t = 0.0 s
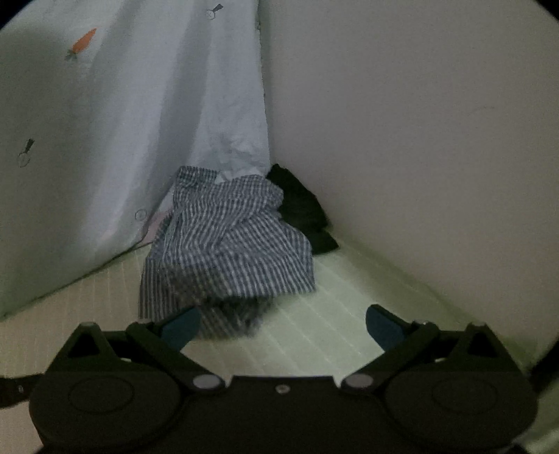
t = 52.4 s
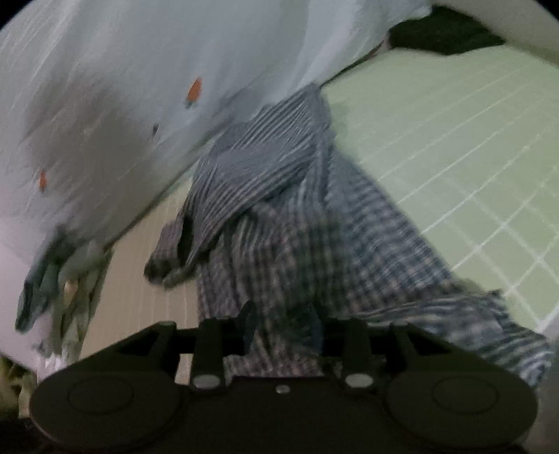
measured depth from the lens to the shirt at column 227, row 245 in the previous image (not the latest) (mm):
410
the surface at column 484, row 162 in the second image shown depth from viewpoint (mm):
206
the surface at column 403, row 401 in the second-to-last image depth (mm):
45
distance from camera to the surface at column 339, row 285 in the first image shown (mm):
416
